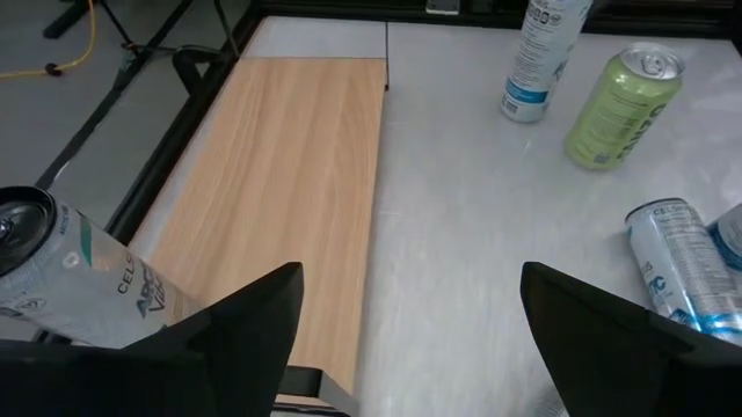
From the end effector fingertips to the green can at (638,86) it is 34.5 centimeters.
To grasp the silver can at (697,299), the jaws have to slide right.
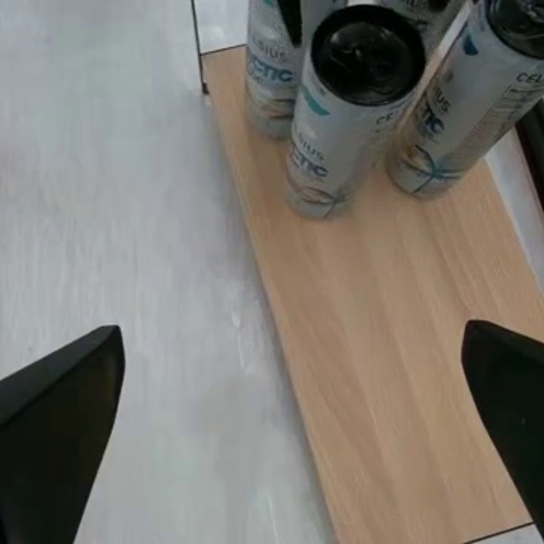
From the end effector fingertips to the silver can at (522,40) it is 21.4 centimeters.
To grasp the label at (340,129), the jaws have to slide right.
